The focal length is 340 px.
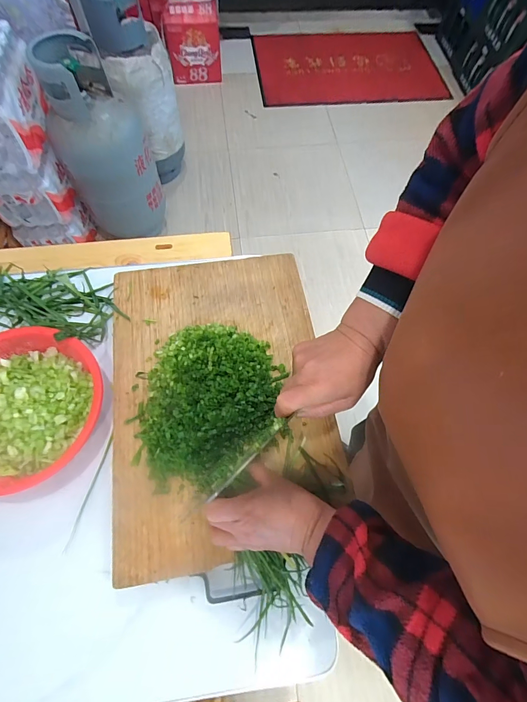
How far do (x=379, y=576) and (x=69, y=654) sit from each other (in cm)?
36.2

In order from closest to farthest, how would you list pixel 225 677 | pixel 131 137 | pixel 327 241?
1. pixel 225 677
2. pixel 131 137
3. pixel 327 241

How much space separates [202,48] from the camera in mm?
2017

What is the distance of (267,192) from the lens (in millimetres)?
1673

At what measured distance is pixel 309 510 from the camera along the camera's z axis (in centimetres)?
35.8

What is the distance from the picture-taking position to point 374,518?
351 millimetres

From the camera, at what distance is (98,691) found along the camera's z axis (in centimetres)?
36.5

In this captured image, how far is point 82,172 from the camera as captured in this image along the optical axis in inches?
46.19

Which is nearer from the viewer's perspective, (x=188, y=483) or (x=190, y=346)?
(x=188, y=483)

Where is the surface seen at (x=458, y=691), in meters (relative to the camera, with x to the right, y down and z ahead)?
(0.136, 0.237, 0.234)

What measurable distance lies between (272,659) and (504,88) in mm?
578

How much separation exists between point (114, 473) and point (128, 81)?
1519 millimetres

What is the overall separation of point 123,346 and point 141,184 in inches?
40.42

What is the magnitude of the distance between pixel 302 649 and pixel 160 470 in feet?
0.86

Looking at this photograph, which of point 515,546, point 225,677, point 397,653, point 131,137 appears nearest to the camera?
point 515,546

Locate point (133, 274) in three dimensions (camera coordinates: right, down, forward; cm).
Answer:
(-21.6, -12.8, 56.1)

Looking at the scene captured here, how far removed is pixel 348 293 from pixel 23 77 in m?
1.36

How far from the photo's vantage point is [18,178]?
1.14 meters

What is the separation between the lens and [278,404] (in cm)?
34.7

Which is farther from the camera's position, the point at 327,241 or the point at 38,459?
the point at 327,241

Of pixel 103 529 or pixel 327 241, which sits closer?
pixel 103 529

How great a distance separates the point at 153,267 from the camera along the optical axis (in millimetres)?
575

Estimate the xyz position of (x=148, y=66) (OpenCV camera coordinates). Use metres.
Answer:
(-0.446, -1.107, 1.304)
